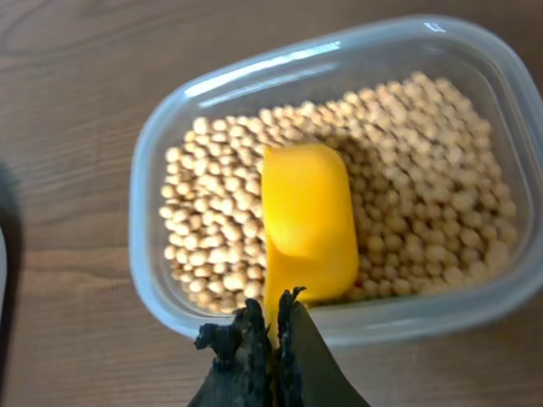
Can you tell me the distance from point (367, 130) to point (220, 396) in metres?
0.137

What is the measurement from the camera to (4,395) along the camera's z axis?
0.803 feet

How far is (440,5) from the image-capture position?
0.235m

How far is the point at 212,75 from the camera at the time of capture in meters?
0.178

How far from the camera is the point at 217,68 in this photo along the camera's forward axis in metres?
0.272

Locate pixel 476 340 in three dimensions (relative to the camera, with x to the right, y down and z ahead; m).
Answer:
(0.093, 0.062, 0.179)

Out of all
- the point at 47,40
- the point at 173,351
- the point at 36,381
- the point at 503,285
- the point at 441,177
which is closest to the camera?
the point at 503,285

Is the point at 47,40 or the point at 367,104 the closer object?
the point at 367,104

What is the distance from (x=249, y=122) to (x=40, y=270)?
0.190m

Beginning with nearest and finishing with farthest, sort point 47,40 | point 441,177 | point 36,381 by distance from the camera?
point 441,177, point 36,381, point 47,40

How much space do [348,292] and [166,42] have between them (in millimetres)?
241

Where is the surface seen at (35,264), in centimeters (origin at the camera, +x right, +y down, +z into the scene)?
(-16.6, 4.3, 26.9)

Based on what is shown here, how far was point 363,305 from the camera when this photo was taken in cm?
13.5

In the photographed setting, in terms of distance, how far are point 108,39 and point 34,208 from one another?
150 millimetres

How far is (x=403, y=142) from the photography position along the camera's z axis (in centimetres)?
16.8

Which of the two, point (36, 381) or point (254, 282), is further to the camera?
point (36, 381)

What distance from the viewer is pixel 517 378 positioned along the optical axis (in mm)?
171

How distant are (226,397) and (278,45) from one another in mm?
244

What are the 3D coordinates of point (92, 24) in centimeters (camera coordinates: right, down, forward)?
(-15.4, -15.4, 32.8)

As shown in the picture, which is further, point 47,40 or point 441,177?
point 47,40

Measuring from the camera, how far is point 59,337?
0.805 feet

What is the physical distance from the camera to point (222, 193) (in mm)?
174

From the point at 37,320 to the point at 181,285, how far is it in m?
0.157
